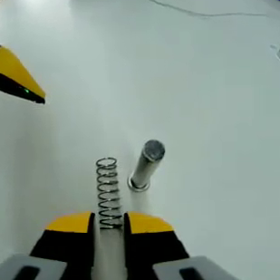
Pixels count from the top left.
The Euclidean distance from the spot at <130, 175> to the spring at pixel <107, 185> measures 0.8 in.
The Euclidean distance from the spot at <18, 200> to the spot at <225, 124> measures 8.0 in.
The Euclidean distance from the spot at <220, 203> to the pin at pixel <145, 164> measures 3.6 in.
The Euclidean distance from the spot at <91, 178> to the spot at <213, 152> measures 4.3 in.
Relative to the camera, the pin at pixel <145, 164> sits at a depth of 3.9 in.
